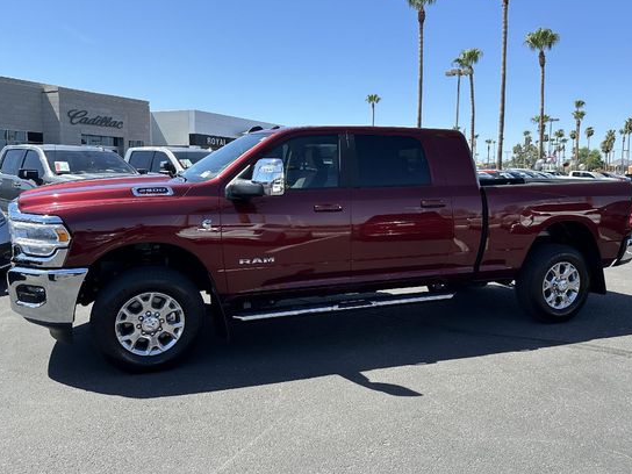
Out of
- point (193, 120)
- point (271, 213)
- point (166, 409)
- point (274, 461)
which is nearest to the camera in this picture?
point (274, 461)

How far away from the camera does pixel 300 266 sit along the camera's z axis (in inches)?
187

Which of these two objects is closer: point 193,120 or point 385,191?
point 385,191

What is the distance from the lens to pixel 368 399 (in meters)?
3.93

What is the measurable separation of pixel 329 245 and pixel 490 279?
1.87 m

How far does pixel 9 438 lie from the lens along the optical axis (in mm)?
3395

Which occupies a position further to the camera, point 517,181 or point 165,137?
point 165,137

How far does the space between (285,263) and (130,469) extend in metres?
2.09

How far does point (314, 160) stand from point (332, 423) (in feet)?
7.59

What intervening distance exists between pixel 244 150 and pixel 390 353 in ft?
7.21

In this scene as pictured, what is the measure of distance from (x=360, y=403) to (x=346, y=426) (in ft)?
1.17

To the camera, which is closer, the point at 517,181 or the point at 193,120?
the point at 517,181

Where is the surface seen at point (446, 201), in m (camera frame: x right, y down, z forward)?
(1.23, -0.33, 5.17)

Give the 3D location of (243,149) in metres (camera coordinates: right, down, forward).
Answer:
(-0.65, -0.78, 4.96)

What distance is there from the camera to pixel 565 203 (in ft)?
18.6

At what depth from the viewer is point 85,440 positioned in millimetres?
3370

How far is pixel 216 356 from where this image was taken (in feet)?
15.8

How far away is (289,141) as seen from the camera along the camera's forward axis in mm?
4856

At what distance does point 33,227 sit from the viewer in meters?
4.17

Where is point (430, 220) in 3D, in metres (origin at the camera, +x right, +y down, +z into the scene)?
(1.06, -0.16, 5.10)

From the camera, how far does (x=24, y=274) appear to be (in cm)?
421

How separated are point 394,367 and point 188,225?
6.58ft

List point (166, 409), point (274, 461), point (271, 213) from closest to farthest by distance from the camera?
point (274, 461) → point (166, 409) → point (271, 213)
